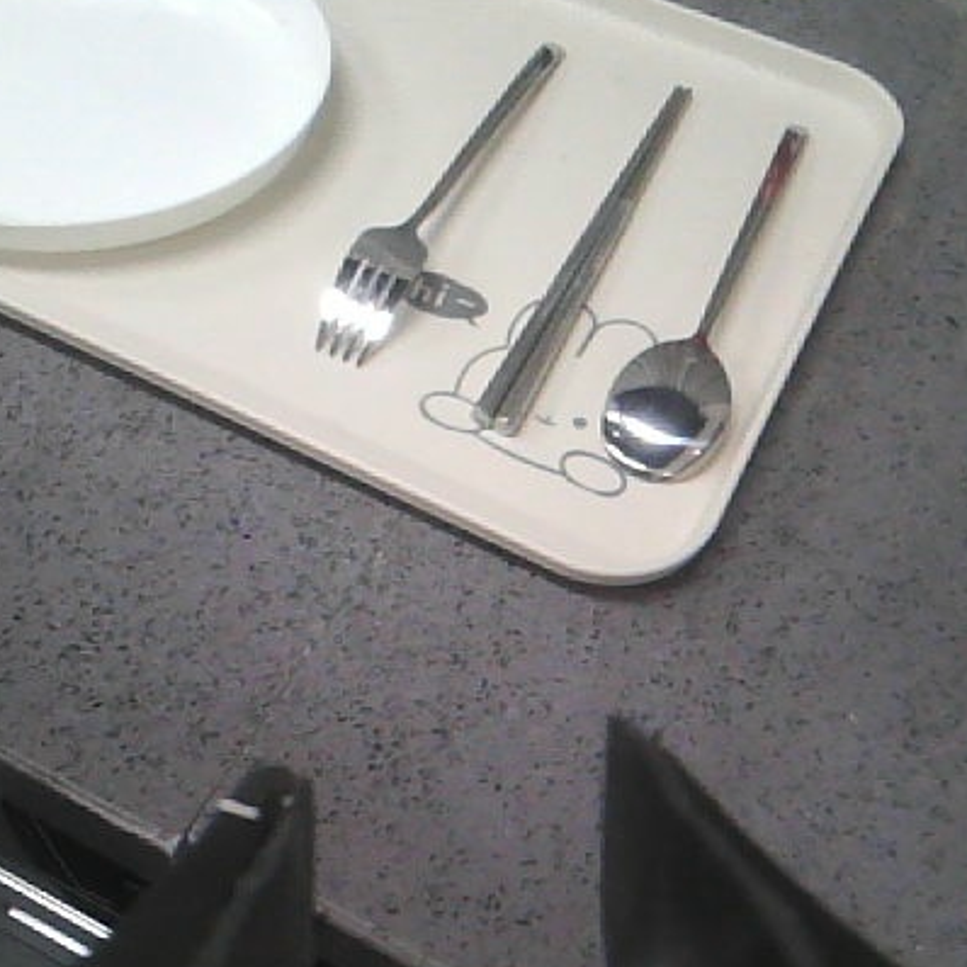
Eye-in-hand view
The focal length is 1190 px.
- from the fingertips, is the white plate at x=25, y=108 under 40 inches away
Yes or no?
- yes
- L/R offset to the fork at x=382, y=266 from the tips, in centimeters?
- My estimate is 2.4 centimeters to the left.
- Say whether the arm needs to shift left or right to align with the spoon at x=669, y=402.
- Going by the photo, right.
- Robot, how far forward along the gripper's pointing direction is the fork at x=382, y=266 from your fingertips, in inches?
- Roughly 11.5 inches ahead of the tips.
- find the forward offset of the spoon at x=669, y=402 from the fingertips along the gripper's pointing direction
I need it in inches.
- 10.1 inches forward.
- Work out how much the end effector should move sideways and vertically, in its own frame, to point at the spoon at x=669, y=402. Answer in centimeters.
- The in-plane displacement from the gripper axis to the spoon at x=669, y=402 amounts to 6.4 centimeters to the right and 2.4 centimeters down.
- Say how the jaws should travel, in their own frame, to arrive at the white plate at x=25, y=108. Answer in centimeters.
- Go 15.6 centimeters to the left, 5.7 centimeters up and 35.9 centimeters forward.
